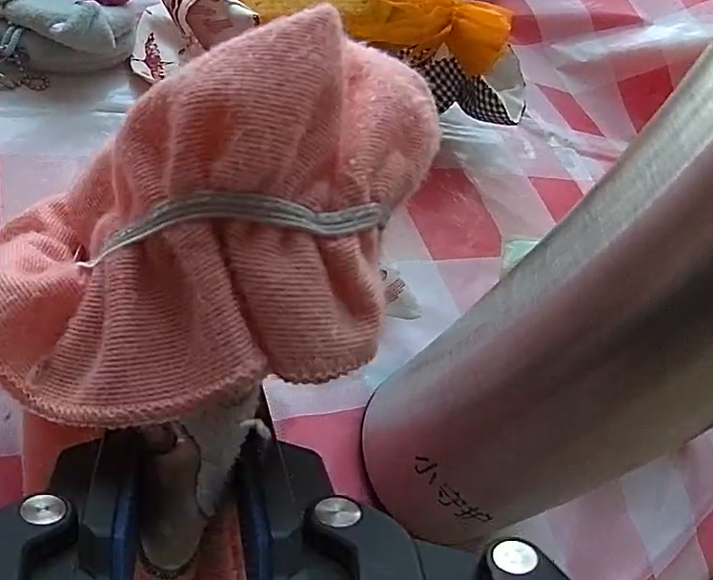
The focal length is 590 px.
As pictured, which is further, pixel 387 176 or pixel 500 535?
pixel 500 535

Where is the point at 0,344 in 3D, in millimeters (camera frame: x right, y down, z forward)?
(-51, 9, 74)

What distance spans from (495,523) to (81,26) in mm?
222

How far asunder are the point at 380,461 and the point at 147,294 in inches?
4.36

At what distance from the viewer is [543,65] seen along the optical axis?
1.581ft

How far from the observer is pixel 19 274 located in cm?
7.7

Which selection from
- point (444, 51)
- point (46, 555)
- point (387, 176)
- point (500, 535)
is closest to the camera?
point (46, 555)

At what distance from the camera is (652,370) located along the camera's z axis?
0.104m

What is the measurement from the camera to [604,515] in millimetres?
219

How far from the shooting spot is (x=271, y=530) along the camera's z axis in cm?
8.1

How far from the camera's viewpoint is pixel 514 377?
0.129 m

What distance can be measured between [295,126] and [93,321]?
0.039 meters

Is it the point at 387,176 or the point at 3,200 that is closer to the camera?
the point at 387,176

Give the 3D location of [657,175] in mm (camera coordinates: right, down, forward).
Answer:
(59, -20, 100)

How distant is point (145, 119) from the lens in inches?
3.11

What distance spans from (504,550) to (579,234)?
6.8cm

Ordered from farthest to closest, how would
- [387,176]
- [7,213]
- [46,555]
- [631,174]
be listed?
[7,213] > [631,174] > [387,176] > [46,555]

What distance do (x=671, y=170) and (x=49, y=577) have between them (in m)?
0.119

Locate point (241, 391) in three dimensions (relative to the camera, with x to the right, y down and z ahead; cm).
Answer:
(-1.5, 1.4, 7.9)

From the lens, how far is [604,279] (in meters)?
0.109

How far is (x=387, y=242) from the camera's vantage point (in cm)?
24.1

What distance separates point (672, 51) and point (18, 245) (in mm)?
559

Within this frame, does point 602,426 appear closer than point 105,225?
No
